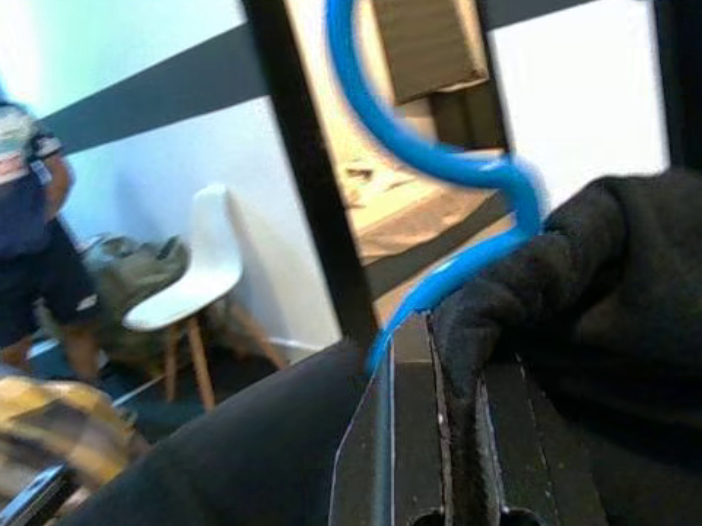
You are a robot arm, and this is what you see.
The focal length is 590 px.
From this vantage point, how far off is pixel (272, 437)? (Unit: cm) 11 cm.
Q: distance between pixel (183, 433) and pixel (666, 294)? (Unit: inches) 4 in.
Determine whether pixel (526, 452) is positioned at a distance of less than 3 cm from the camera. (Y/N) N.
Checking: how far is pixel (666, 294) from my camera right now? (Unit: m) 0.09 m.
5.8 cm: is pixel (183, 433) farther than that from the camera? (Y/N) Y.
